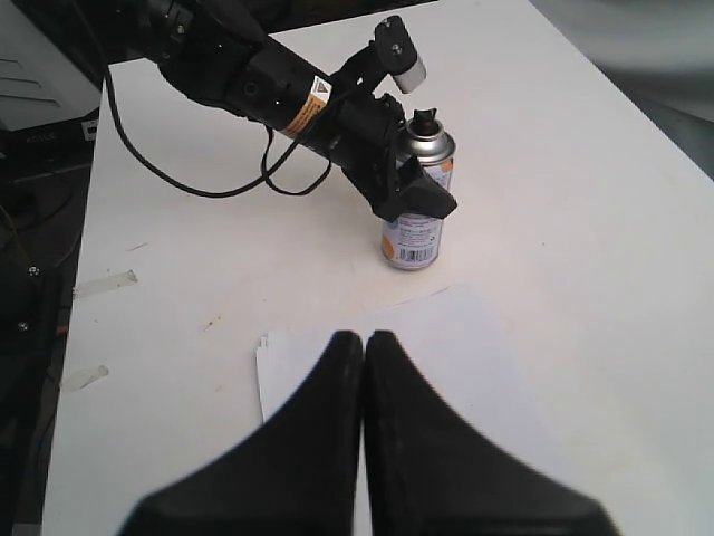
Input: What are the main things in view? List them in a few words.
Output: Robot arm, spray can, white sheet, table, cables, dark gripper fingers
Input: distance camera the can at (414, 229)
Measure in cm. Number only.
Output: 49
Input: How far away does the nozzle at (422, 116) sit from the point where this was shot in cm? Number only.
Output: 46
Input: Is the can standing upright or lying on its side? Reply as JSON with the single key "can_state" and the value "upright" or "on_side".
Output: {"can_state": "upright"}
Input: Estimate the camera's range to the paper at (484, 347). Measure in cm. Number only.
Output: 49
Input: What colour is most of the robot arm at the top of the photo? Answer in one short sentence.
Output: Most of the robot arm is black.
